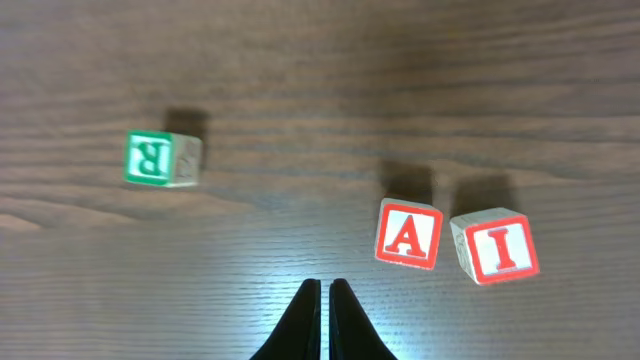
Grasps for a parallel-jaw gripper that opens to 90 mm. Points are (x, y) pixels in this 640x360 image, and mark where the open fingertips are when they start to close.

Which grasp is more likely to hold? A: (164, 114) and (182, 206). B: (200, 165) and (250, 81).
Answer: A

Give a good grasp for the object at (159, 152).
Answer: [[123, 153], [225, 166]]

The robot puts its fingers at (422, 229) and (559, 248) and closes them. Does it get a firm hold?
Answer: No

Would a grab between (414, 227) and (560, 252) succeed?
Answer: No

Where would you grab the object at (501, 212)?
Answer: [[482, 187], [482, 291]]

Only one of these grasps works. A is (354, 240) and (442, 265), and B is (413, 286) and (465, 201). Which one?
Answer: A

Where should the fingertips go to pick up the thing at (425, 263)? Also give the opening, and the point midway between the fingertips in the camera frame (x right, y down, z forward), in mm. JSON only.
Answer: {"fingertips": [[399, 173], [404, 281]], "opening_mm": 62, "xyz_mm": [45, 27, 186]}

